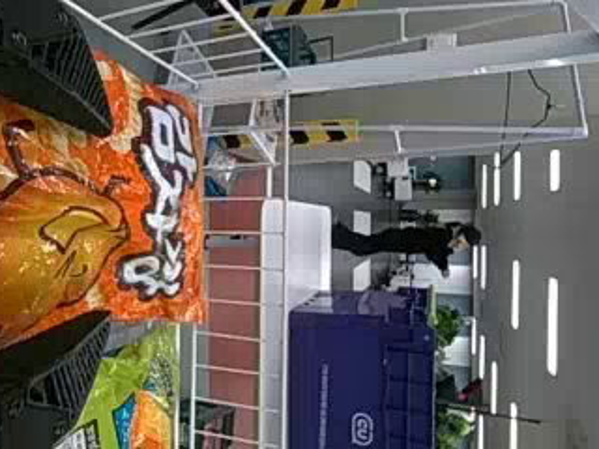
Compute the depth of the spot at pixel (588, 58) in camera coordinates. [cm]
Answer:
25.9 cm
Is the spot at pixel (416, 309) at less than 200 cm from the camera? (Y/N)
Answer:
Y
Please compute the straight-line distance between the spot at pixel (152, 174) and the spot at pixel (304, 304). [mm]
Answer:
931 mm
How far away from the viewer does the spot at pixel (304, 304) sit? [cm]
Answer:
109.6 cm
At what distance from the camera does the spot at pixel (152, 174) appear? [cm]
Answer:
20.1 cm
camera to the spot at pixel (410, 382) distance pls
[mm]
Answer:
877 mm
